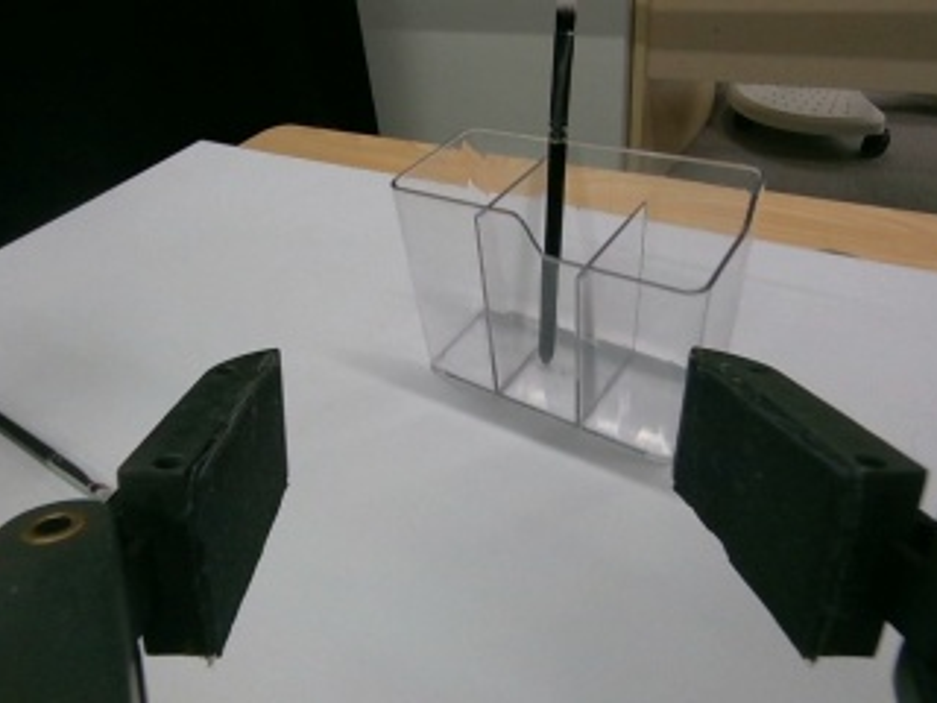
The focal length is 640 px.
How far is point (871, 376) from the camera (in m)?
0.271
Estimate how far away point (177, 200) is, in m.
0.530
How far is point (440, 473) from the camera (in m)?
0.269
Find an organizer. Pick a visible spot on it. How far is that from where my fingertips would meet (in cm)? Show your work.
Where the fingertips would meet: pixel (476, 388), depth ~ 11.2 cm
Organizer: pixel (639, 311), depth ~ 21.6 cm
Forward = object depth - fingertip depth = 21.6 - 11.2 = 10.4 cm
Right of the fingertips ~ 6.4 cm
Down from the fingertips ~ -2.0 cm
Distance = sqrt(forward**2 + right**2 + down**2) = sqrt(10.4**2 + 6.4**2 + (-2.0)**2) = 12.4 cm
